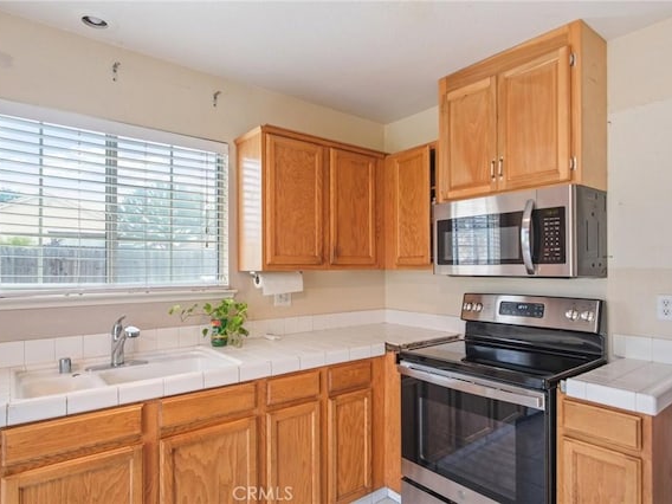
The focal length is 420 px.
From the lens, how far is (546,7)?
1.72 meters

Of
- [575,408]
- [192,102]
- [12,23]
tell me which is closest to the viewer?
[575,408]

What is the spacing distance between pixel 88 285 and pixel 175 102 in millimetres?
1043

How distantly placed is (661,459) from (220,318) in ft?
6.42

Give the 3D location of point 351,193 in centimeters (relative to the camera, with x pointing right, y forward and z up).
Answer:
(10, 262, 37)

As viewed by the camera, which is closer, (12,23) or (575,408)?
(575,408)

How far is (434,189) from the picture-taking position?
254 cm

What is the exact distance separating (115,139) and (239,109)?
715mm

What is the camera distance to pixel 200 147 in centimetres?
234

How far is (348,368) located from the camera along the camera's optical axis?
2.18 metres

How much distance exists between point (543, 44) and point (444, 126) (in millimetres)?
606

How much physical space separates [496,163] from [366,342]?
117 centimetres

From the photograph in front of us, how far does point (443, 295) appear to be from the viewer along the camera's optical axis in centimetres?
277

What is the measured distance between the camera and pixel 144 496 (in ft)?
5.17

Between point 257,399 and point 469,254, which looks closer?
point 257,399

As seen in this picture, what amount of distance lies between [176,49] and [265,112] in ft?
2.08

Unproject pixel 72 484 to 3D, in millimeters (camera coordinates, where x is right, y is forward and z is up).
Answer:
(-892, 1430, -788)

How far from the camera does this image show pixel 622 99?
75.4 inches

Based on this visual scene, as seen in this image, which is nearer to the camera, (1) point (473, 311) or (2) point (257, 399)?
(2) point (257, 399)

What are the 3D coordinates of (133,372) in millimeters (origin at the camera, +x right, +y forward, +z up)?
(-926, 1922, -548)

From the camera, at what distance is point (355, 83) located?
2471 millimetres

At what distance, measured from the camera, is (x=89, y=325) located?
1961mm

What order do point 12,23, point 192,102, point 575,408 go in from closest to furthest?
point 575,408 → point 12,23 → point 192,102
